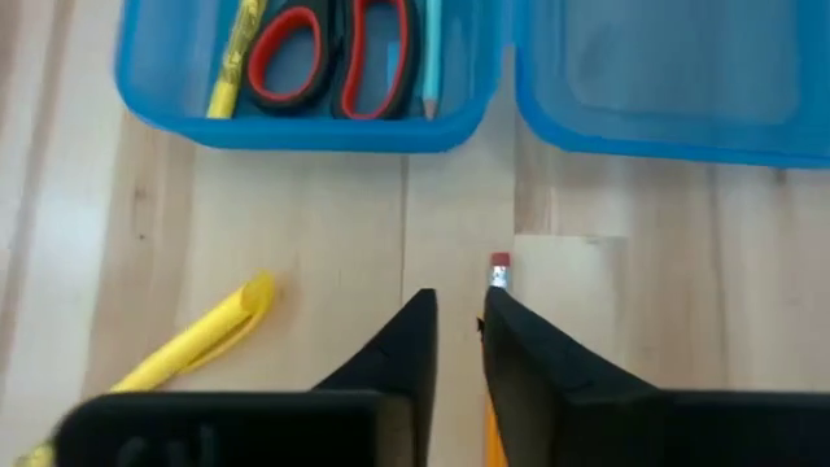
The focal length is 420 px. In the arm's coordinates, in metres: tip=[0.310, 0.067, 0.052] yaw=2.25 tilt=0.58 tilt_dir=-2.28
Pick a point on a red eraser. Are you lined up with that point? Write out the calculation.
Red eraser: at (499, 258)
Spot straight below the gripper: (463, 313)
Error right in the image ≈ 0.015 m
Error up in the image ≈ 0.021 m
Image right, in the arm's axes = (cos(yaw), sin(yaw)) = (cos(2.25), sin(2.25)) = (-0.628, 0.778)
Image up, in the arm's axes = (-sin(yaw), cos(yaw)) = (-0.778, -0.628)
Move = error right × image right + error up × image up = 0.015 × (-0.628, 0.778) + 0.021 × (-0.778, -0.628) = (-0.026, -0.002) m
Goal = tip + move = (0.310, 0.067) + (-0.026, -0.002) = (0.284, 0.065) m
Length of the move = √((-0.026)² + (-0.002)²) = 0.026 m
Lined up (within 0.02 m)? 0.026 ≥ 0.02, so no
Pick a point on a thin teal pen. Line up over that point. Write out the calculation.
Thin teal pen: at (436, 53)
Spot straight below the gripper: (463, 313)
Error right in the image ≈ -0.008 m
Error up in the image ≈ 0.106 m
Image right, in the arm's axes = (cos(yaw), sin(yaw)) = (cos(2.25), sin(2.25)) = (-0.628, 0.778)
Image up, in the arm's axes = (-sin(yaw), cos(yaw)) = (-0.778, -0.628)
Move = error right × image right + error up × image up = -0.008 × (-0.628, 0.778) + 0.106 × (-0.778, -0.628) = (-0.077, -0.073) m
Goal = tip + move = (0.310, 0.067) + (-0.077, -0.073) = (0.233, -0.006) m
Length of the move = √((-0.077)² + (-0.073)²) = 0.106 m
Lined up to begin with (within 0.02 m)? 0.106 ≥ 0.02, so no
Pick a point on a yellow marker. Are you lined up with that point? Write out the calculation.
Yellow marker: at (240, 43)
Spot straight below the gripper: (463, 313)
Error right in the image ≈ -0.092 m
Error up in the image ≈ 0.113 m
Image right, in the arm's axes = (cos(yaw), sin(yaw)) = (cos(2.25), sin(2.25)) = (-0.628, 0.778)
Image up, in the arm's axes = (-sin(yaw), cos(yaw)) = (-0.778, -0.628)
Move = error right × image right + error up × image up = -0.092 × (-0.628, 0.778) + 0.113 × (-0.778, -0.628) = (-0.030, -0.143) m
Goal = tip + move = (0.310, 0.067) + (-0.030, -0.143) = (0.280, -0.076) m
Length of the move = √((-0.030)² + (-0.143)²) = 0.146 m
Lined up (within 0.02 m)? 0.146 ≥ 0.02, so no
